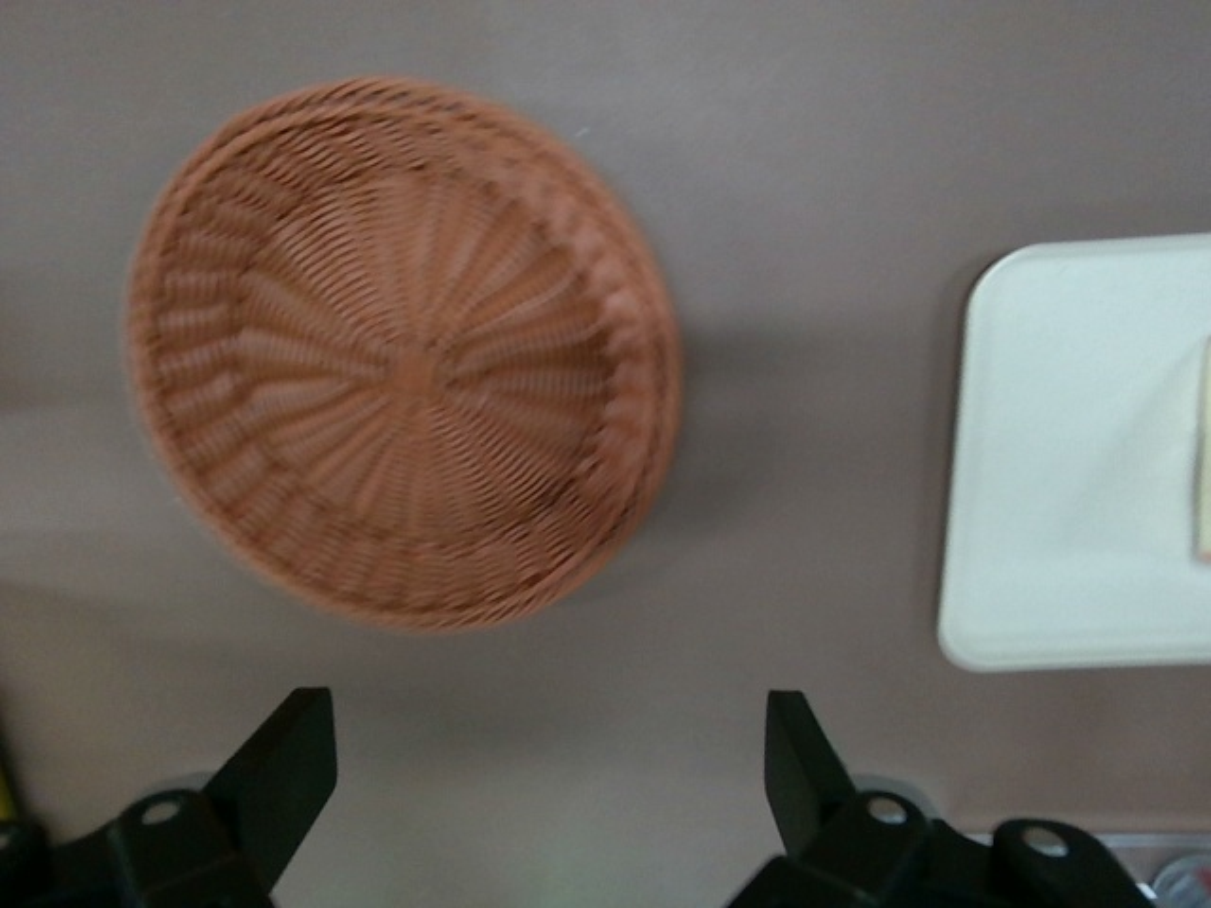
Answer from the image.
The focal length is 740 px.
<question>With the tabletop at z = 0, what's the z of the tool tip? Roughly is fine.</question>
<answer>I'd estimate 290 mm.</answer>
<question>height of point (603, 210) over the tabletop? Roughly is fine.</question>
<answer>It's 61 mm up.</answer>
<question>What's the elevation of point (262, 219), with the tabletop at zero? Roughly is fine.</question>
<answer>It's 20 mm up.</answer>
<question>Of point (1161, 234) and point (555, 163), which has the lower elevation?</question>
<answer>It's point (1161, 234).</answer>
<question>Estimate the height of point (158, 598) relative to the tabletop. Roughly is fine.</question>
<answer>Its height is 0 mm.</answer>
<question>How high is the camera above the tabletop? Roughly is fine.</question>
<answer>It's 427 mm up.</answer>
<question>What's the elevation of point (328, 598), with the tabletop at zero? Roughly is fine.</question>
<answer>It's 53 mm up.</answer>
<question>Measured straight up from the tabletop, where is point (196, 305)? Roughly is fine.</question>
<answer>It's 33 mm up.</answer>
